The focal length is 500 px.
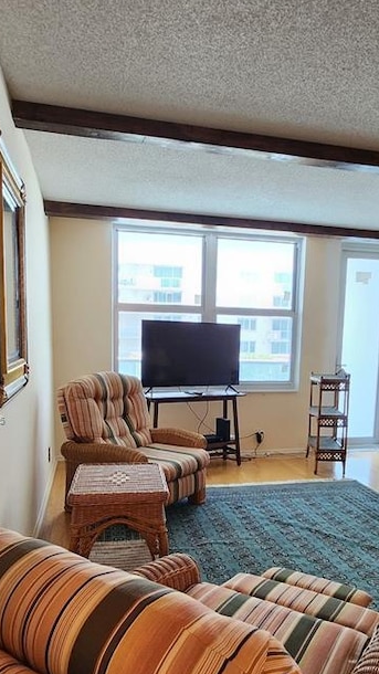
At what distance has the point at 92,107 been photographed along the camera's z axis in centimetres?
278

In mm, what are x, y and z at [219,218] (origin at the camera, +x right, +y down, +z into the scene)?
(289, -1048, 4905)

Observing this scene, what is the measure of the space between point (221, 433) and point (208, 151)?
8.60 ft

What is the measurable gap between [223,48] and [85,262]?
2997 mm

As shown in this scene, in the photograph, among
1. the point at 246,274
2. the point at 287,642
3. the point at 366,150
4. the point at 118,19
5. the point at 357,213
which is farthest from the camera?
the point at 246,274

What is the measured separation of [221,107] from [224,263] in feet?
8.71

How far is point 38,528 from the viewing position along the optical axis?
9.93 ft

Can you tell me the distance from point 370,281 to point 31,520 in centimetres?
454

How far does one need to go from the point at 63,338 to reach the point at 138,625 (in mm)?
4436

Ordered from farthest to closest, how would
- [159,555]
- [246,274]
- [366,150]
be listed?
[246,274] > [366,150] > [159,555]

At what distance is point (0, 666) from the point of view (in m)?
0.67

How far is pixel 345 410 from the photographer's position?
5087mm

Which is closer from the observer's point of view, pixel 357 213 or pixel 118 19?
pixel 118 19

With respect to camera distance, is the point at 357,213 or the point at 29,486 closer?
the point at 29,486

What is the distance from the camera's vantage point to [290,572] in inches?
64.9

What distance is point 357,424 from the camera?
5737mm

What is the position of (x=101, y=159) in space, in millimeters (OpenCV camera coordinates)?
(-548, -1078, 3449)

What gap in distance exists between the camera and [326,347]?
545 centimetres

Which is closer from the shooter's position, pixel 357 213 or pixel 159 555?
pixel 159 555

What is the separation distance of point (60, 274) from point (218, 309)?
1568 mm

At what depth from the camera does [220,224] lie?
4.90m

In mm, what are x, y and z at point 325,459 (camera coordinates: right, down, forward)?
(1334, 1210, 4740)

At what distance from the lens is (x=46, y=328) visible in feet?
13.7
